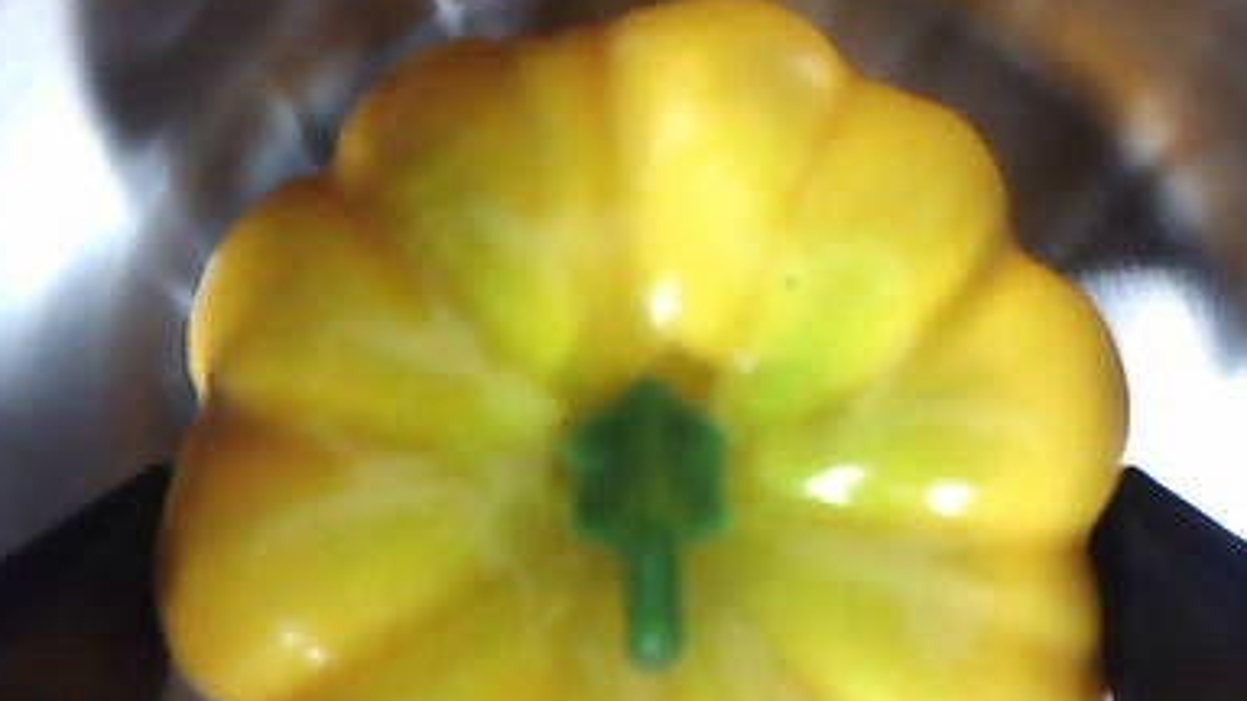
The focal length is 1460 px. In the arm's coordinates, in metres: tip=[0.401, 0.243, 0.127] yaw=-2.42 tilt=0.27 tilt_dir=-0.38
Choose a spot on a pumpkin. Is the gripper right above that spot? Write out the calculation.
Pumpkin: at (654, 459)
Where the gripper would land: (641, 511)
Gap right in the picture ~ 0.003 m
Gap up in the picture ~ 0.011 m
Picture right, in the arm's axes = (cos(yaw), sin(yaw)) = (cos(-2.42), sin(-2.42)) = (-0.751, -0.661)
Picture up, in the arm's axes = (-sin(yaw), cos(yaw)) = (0.661, -0.751)
Move = gap right * picture right + gap up * picture up = 0.003 * (-0.751, -0.661) + 0.011 * (0.661, -0.751) = (0.005, -0.010) m
Goal = tip + move = (0.401, 0.243) + (0.005, -0.010) = (0.406, 0.233) m
Distance to move = sqrt(0.005**2 + (-0.010)**2) = 0.011 m
Lined up (within 0.02 m)? 0.011 < 0.02, so yes
